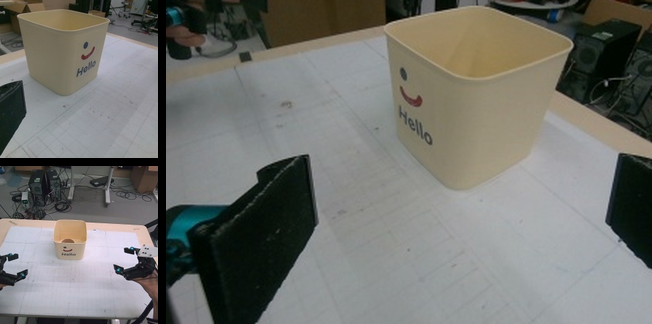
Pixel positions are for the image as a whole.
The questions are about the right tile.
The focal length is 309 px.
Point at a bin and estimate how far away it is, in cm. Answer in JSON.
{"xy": [475, 90], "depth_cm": 25.4}
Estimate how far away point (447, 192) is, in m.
0.344
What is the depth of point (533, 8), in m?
2.239
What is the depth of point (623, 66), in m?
1.736
